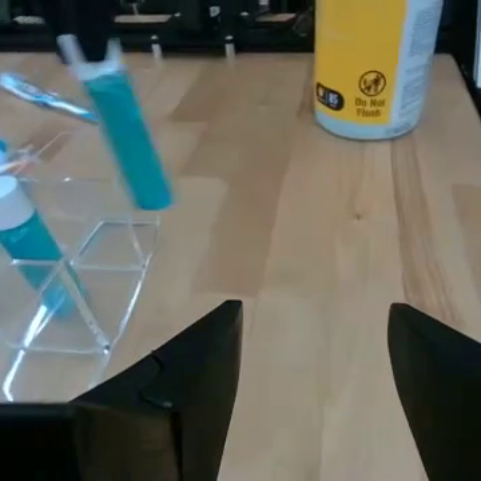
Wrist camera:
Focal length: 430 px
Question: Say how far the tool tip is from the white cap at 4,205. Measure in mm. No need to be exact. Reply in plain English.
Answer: About 190 mm from the white cap at 4,205.

